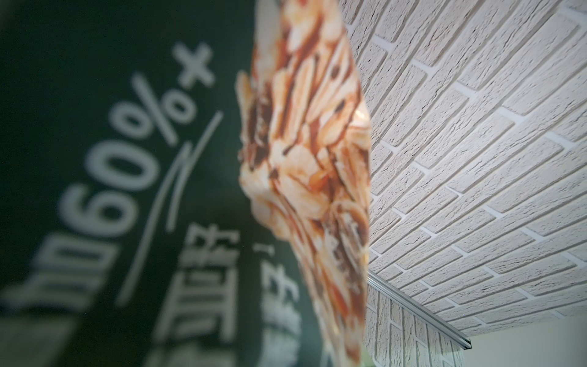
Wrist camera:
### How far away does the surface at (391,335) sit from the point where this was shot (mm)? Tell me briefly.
Depth: 703 millimeters.

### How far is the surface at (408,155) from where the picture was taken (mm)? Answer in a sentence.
Its depth is about 512 millimeters.

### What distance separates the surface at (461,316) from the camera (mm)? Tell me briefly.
759 millimeters or so.

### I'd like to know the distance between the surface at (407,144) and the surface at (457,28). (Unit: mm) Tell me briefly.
roughly 216 millimeters

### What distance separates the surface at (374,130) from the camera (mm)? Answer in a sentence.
The camera is 514 millimeters from the surface at (374,130).

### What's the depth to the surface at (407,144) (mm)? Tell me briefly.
Maybe 500 millimeters.

